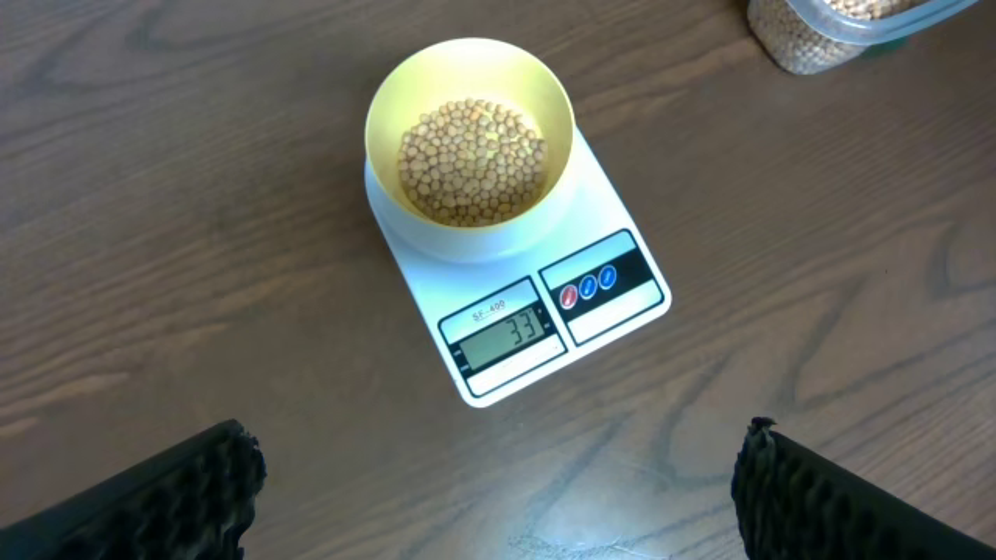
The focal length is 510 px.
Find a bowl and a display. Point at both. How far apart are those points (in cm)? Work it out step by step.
Bowl: at (472, 159), depth ≈ 31.7 cm
Display: at (501, 336), depth ≈ 32.3 cm
Difference in the image plane ≈ 11.3 cm
Depth difference = 32.3 − 31.7 = 0.6 cm
Straight-line distance = √(difference in the image plane² + depth difference²) = √(11.3² + 0.6²) = 11.3 cm
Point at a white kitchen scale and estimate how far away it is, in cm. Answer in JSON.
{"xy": [424, 280], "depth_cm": 32.5}
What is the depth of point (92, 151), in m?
0.38
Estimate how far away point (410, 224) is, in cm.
29.5
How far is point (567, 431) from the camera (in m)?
0.33
